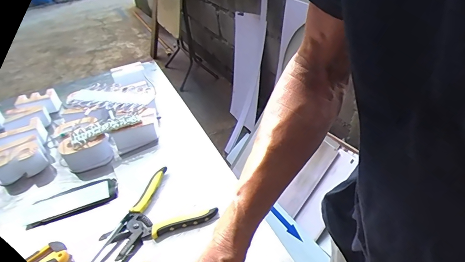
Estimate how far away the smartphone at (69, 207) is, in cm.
54.0
